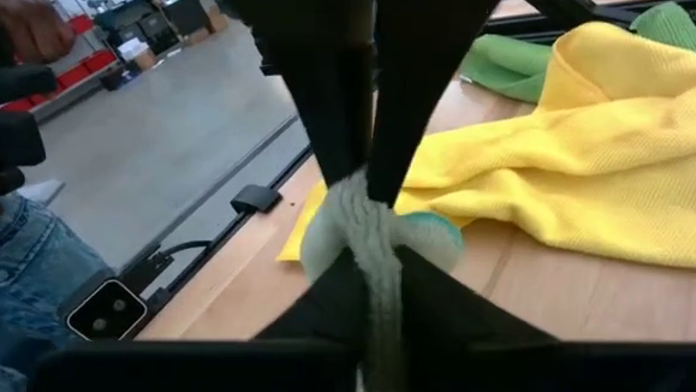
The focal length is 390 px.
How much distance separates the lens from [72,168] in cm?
319.2

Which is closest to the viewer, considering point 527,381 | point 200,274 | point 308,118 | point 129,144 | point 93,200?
point 527,381

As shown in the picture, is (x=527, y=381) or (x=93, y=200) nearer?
(x=527, y=381)

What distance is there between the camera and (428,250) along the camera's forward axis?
11.3cm

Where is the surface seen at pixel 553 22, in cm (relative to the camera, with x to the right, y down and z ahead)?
(20.1, -17.0, 38.3)

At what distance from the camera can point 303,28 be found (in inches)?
3.16

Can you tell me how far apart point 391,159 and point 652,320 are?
0.180 metres

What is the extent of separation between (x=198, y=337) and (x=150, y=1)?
537.9cm

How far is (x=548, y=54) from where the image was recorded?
34.5 cm

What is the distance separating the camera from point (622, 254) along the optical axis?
0.216 meters

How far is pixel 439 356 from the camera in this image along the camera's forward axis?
0.230ft

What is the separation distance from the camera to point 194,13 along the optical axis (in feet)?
15.385

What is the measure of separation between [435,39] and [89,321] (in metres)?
0.315

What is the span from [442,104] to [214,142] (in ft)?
8.115

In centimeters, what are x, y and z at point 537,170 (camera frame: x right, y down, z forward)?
(12.7, -1.7, 26.4)

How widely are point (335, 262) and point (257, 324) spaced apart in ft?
0.671

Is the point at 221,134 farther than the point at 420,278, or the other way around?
the point at 221,134

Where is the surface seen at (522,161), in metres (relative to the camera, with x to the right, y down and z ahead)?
(0.116, -0.023, 0.264)

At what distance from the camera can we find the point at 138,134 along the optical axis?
10.821 ft

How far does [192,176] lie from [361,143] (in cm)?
247.4

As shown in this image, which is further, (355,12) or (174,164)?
(174,164)

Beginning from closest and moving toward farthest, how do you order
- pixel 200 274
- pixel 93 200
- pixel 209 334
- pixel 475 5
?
1. pixel 475 5
2. pixel 209 334
3. pixel 200 274
4. pixel 93 200

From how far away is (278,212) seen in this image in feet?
1.205
